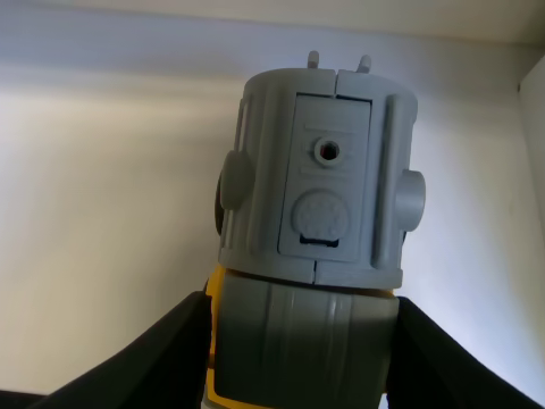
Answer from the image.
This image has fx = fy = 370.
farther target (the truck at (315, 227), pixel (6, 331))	pixel (6, 331)
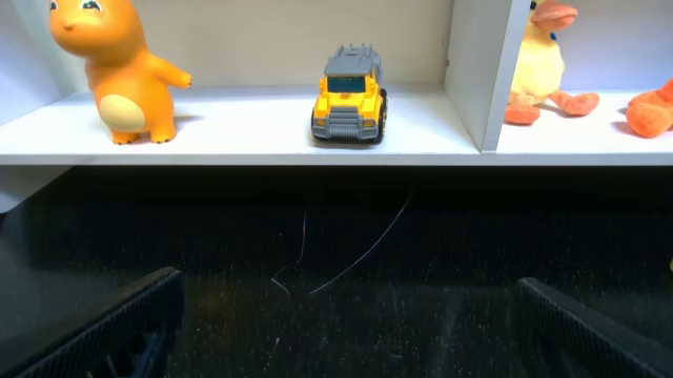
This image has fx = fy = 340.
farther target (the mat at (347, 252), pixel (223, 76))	pixel (223, 76)
